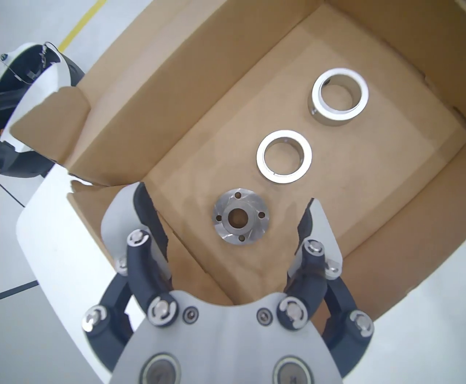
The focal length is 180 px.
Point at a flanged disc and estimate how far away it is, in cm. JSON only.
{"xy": [239, 219], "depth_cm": 17.5}
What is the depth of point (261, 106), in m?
0.178
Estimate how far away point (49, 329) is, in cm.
23.5
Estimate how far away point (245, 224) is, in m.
0.174
